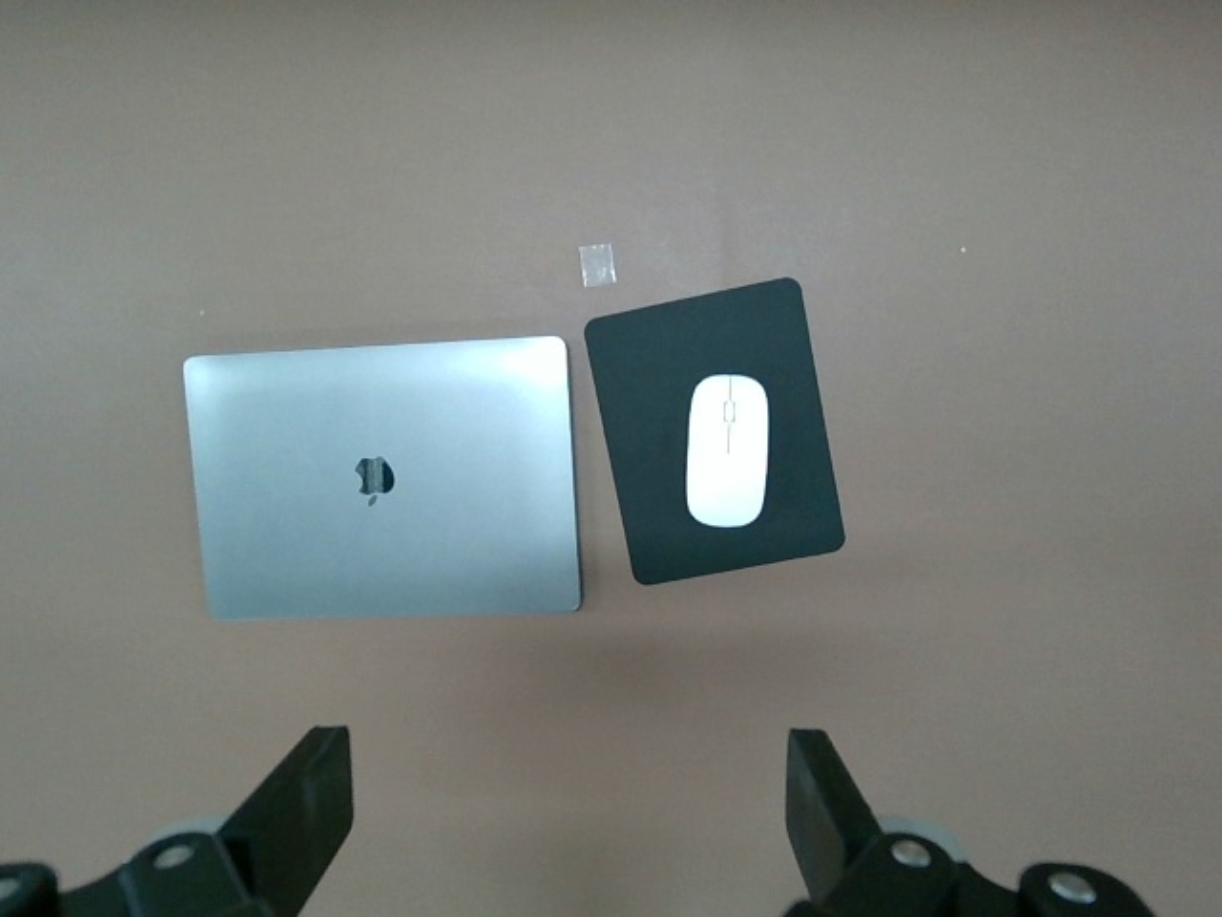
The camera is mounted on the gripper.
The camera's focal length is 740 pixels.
Input: Does the width of the silver laptop at x=379, y=482 exceed 46 centimeters? (Y/N)
Output: N
Input: Which has the bigger maximum extent, the silver laptop at x=379, y=482 or the white mouse at x=728, y=421?
Output: the silver laptop
Input: How wide is the white mouse at x=728, y=421, for grasping purposes?
Output: 5.8 centimeters
Input: Need depth of the silver laptop at x=379, y=482 from the camera.
Output: 57.1 centimeters
